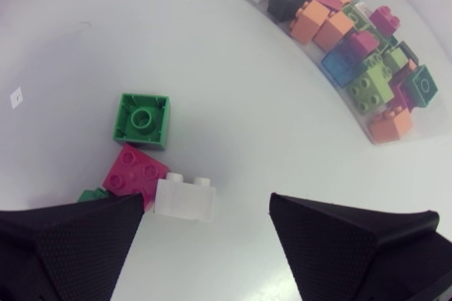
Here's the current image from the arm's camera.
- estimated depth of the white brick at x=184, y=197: 11.7 centimeters.
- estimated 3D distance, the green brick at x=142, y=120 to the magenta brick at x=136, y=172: 3.6 centimeters.
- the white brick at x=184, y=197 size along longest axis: 3.1 centimeters.
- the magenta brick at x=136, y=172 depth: 13.0 centimeters.
